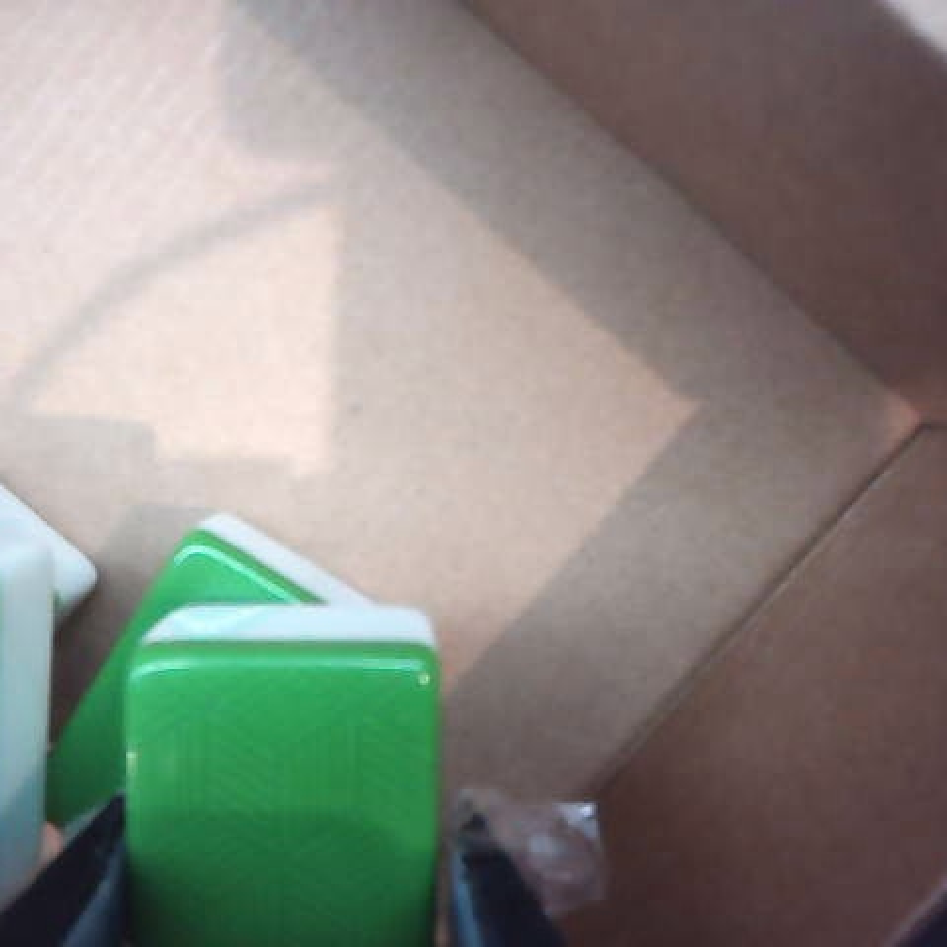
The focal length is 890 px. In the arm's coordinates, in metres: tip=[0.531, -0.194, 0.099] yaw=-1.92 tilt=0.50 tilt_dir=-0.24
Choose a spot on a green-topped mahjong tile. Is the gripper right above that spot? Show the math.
Green-topped mahjong tile: at (287, 772)
Going straight down, the gripper lands at: (292, 834)
Error right in the picture ≈ 0.000 m
Error up in the picture ≈ 0.009 m
Picture right, in the arm's axes = (cos(yaw), sin(yaw)) = (cos(-1.92), sin(-1.92)) = (-0.342, -0.940)
Picture up, in the arm's axes = (-sin(yaw), cos(yaw)) = (0.940, -0.342)
Move = error right × picture right + error up × picture up = 0.000 × (-0.342, -0.940) + 0.009 × (0.940, -0.342) = (0.008, -0.003) m
New position = tip + move = (0.531, -0.194) + (0.008, -0.003) = (0.539, -0.197) m
Length of the move = √(0.008² + (-0.003)²) = 0.009 m
Lined up (within 0.02 m)? 0.009 < 0.02, so yes
